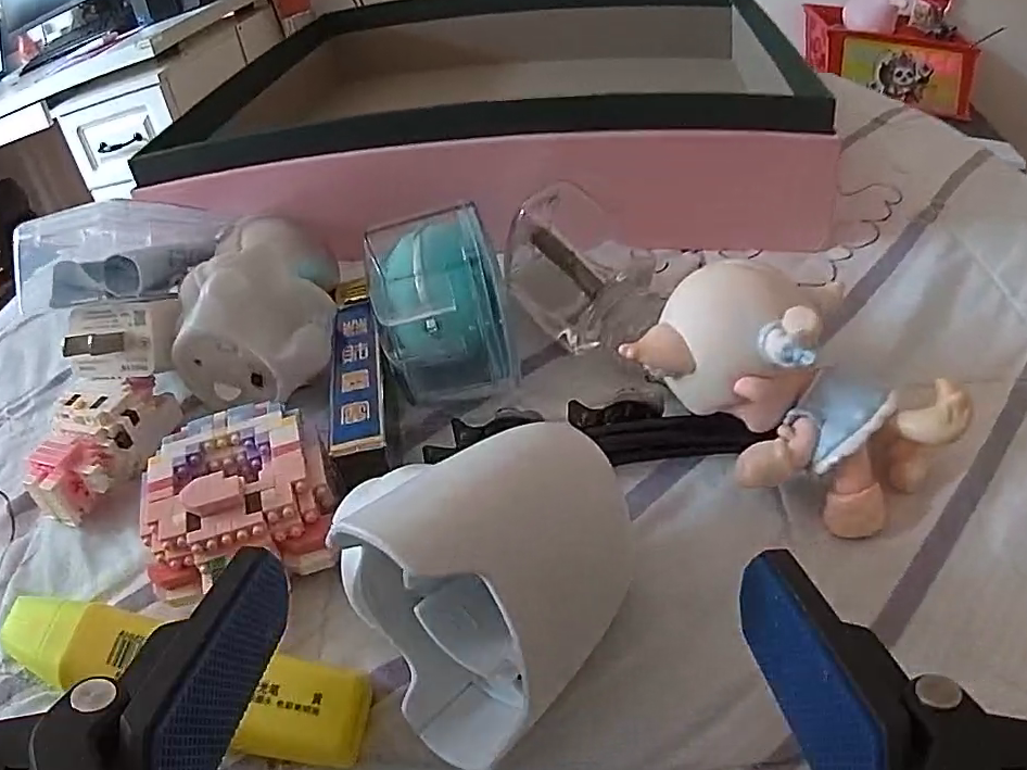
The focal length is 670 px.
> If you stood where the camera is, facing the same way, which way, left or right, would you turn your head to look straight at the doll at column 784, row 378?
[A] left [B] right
B
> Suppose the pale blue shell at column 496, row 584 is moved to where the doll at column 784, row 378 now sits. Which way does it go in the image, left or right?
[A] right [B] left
A
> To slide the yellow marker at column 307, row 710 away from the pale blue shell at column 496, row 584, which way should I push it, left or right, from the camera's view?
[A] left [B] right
A
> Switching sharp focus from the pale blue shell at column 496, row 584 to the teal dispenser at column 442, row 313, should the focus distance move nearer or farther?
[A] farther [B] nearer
A
